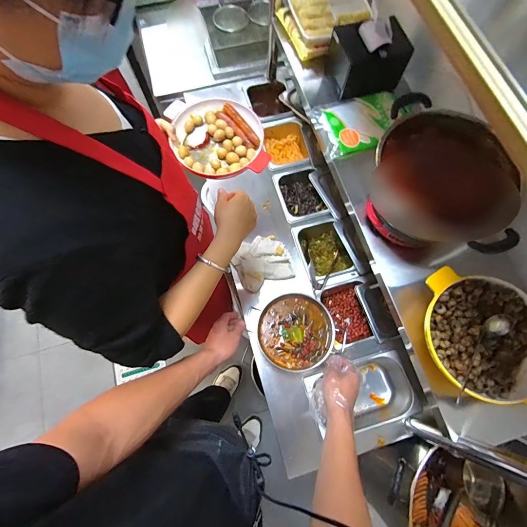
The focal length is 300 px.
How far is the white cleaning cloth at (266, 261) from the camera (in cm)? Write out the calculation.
Opposite edges: (236, 274), (289, 252)
True span ≈ 15.3 cm
Span in the image = √((289 − 236)² + (274 − 252)²) = 57 px
Distance from the camera = focal length × true span / span in the image = 300 × 15.3 / 57 = 80.5 cm
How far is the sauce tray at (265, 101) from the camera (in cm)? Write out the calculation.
Opposite edges: (247, 97), (286, 89)
True span ≈ 13.7 cm
Span in the image = √((286 − 247)² + (97 − 89)²) = 40 px
Distance from the camera = focal length × true span / span in the image = 300 × 13.7 / 40 = 102.8 cm
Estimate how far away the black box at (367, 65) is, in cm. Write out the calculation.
Opposite edges: (327, 56), (411, 56)
True span ≈ 20.6 cm
Span in the image = 411 − 327 = 84 px
Distance from the camera = focal length × true span / span in the image = 300 × 20.6 / 84 = 73.6 cm
